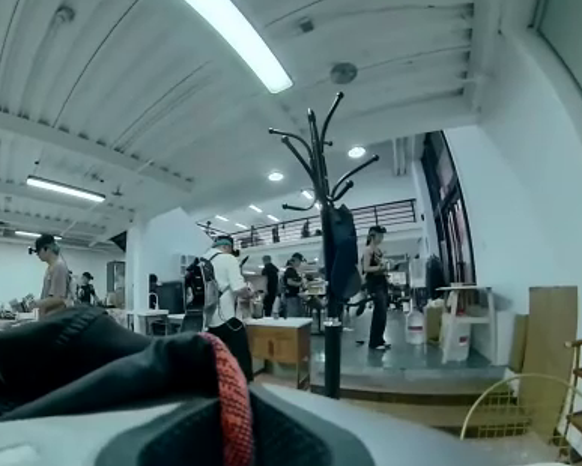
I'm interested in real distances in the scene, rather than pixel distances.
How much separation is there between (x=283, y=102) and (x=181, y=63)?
1047 mm

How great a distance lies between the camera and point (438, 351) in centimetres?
235.4

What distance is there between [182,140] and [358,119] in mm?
2035

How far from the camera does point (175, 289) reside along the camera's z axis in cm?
355.9

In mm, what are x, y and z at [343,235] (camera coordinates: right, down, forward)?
(151, 5, 664)

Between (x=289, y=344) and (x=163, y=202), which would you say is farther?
(x=163, y=202)

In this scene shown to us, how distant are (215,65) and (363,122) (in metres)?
1.638

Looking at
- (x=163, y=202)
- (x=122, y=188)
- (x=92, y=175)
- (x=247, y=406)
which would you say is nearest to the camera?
(x=247, y=406)

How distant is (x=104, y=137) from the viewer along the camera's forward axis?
2039mm

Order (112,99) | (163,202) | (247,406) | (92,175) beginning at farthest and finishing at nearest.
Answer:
(163,202) > (92,175) > (112,99) > (247,406)

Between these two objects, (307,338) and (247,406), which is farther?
(307,338)

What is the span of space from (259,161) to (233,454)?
3195mm

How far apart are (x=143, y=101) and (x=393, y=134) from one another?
2.572 m

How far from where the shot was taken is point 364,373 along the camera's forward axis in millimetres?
2044

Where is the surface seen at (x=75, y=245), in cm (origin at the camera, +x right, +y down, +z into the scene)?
(-483.6, 11.4, 375.0)

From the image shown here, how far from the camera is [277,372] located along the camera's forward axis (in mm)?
2284

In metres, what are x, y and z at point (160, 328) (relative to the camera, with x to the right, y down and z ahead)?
(-2.182, 1.593, 3.174)

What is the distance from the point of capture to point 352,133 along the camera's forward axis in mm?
2582

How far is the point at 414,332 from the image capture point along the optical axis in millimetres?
2872

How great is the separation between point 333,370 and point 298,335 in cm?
151.5

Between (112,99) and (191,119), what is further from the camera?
(191,119)

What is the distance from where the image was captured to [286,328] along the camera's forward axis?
2080 millimetres

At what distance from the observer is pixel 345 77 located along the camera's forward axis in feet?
5.065
